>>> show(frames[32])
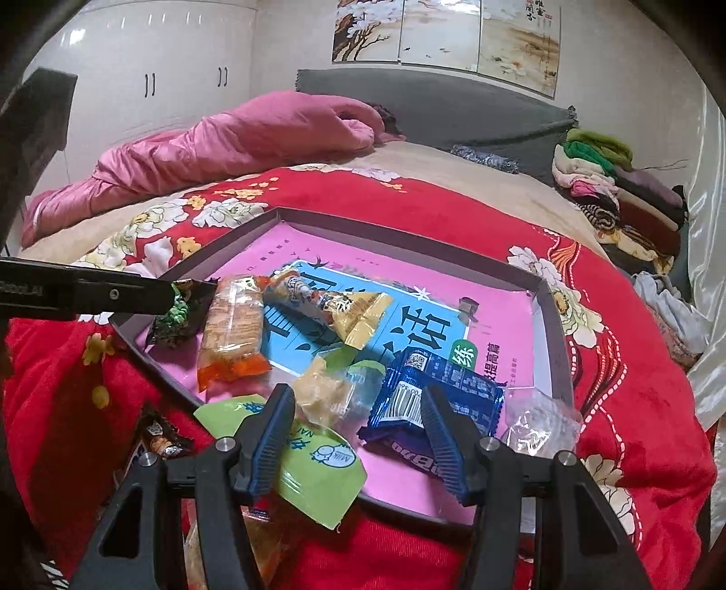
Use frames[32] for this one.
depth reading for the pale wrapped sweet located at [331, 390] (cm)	13
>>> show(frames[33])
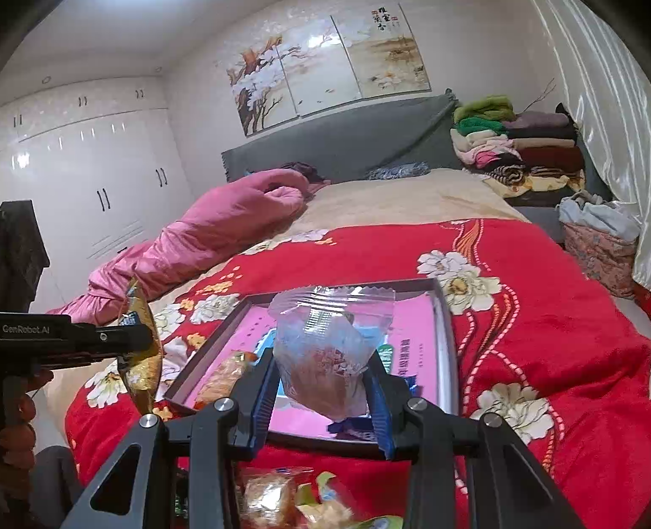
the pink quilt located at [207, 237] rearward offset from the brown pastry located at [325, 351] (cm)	71
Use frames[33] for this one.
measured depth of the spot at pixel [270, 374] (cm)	9
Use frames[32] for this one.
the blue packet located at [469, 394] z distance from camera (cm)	13
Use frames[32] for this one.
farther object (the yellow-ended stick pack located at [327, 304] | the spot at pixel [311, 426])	yellow-ended stick pack located at [327, 304]
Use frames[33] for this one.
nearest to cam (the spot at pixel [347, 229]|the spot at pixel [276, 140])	spot at pixel [347, 229]
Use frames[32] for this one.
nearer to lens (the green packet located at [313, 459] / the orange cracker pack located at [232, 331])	green packet
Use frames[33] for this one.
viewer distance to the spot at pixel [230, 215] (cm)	82
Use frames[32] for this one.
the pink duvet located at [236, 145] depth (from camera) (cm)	57
